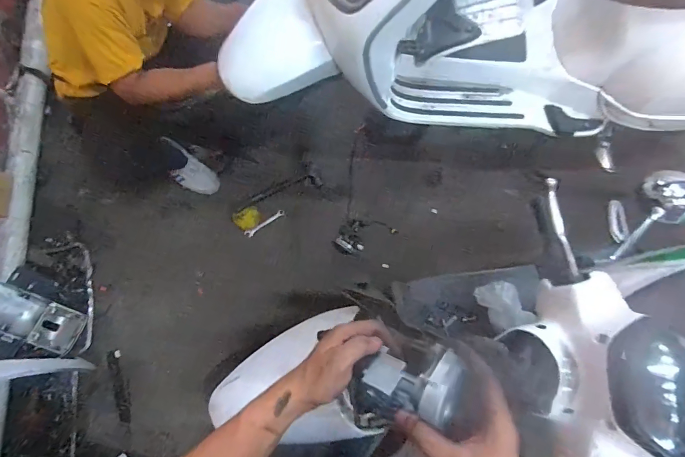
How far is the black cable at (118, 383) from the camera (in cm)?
129.3
